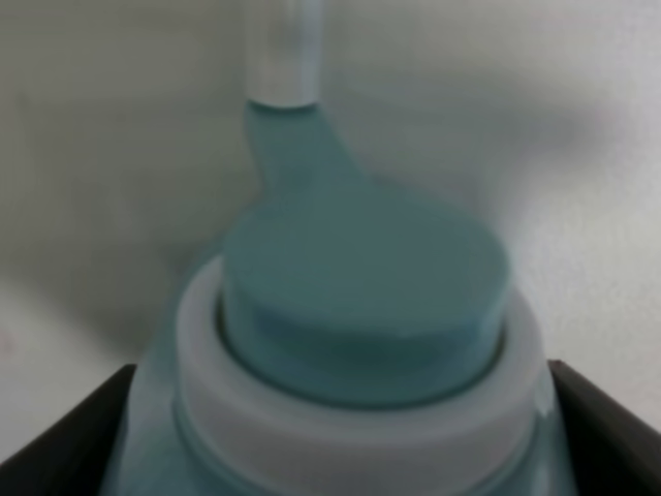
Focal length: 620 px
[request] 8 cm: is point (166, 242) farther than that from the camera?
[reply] Yes
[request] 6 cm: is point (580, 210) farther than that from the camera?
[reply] Yes
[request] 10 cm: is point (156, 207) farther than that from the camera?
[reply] Yes
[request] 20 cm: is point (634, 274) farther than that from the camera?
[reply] No
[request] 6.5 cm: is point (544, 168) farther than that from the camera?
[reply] Yes
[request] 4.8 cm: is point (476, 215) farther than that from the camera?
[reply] Yes
